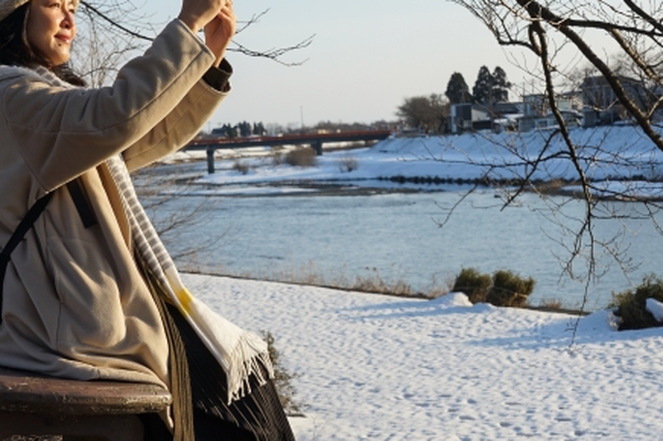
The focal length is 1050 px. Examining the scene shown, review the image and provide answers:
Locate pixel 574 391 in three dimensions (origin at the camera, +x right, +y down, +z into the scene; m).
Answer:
(2.46, 1.73, 10.83)

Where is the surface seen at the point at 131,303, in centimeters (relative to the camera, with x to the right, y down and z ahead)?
(-42, 18, 221)

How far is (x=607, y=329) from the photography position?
1391cm

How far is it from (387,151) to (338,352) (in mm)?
33232

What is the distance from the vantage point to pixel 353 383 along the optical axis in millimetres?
11478

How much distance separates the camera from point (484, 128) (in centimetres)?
507

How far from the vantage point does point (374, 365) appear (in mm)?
12368

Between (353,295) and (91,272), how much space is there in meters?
14.7

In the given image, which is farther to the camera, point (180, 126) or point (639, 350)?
point (639, 350)

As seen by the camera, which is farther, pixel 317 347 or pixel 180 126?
pixel 317 347

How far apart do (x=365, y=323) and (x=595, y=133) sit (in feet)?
33.3

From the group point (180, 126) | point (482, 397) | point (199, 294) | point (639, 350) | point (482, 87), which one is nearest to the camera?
point (180, 126)

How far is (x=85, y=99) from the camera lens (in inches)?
82.4

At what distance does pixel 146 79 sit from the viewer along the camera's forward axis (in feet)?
6.90

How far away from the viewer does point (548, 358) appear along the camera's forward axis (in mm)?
12424

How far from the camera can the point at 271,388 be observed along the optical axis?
2593 millimetres

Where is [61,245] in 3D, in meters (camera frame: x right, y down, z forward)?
(-0.56, 0.05, 2.15)

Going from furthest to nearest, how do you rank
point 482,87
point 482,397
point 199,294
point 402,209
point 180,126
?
point 402,209, point 199,294, point 482,397, point 482,87, point 180,126

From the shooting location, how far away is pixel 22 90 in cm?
215

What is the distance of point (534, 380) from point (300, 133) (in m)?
37.6

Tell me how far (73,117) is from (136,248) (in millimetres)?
374

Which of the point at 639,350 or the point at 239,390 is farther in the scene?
the point at 639,350

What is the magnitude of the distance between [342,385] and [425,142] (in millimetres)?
6398
